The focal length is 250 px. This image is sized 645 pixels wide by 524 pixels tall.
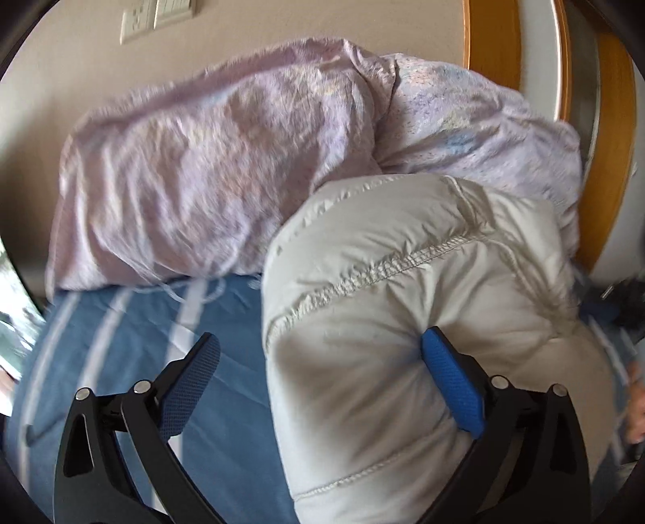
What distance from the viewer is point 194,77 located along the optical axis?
237mm

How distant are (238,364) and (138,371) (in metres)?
0.120

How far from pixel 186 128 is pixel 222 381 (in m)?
0.296

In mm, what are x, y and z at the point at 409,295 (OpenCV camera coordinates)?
(41, 16, 111)

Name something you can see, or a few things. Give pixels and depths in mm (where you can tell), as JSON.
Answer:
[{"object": "beige wall", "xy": [60, 81]}, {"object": "blue striped bed sheet", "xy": [133, 343], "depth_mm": 220}, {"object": "puffy off-white quilted jacket", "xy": [403, 306], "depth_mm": 109}, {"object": "lilac crumpled quilt", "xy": [226, 161], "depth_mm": 250}]

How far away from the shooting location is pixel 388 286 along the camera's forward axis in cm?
11.3

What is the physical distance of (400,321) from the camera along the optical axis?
105mm

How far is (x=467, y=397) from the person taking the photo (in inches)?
2.54

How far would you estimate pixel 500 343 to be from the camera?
0.306 ft

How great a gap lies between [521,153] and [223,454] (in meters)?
0.551

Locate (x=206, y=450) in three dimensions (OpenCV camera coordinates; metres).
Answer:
(-0.096, 0.157, 0.146)

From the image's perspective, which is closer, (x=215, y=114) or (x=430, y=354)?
(x=430, y=354)

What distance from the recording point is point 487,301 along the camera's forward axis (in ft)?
0.349

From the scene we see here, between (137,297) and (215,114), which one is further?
(137,297)

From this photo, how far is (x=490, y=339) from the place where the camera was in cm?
9.6

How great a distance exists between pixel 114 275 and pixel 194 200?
6.89 inches

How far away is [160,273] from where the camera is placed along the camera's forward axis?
27.9 centimetres

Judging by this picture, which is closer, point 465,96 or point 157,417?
point 157,417
